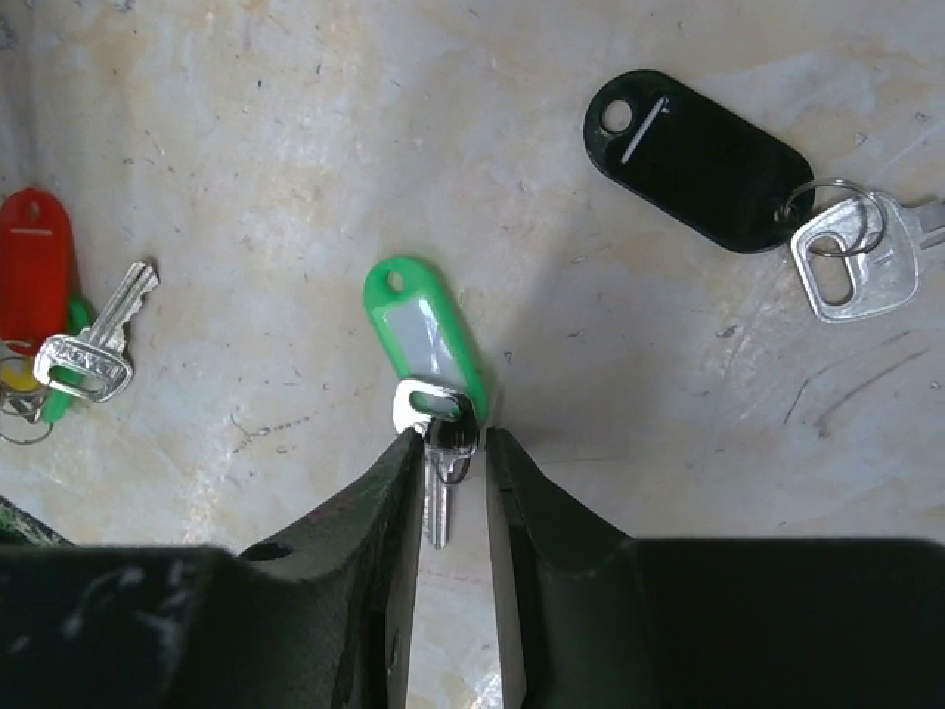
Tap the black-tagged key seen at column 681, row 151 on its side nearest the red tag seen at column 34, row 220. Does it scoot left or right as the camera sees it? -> right
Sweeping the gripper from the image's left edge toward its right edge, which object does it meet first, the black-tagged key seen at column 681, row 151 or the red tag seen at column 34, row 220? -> the red tag
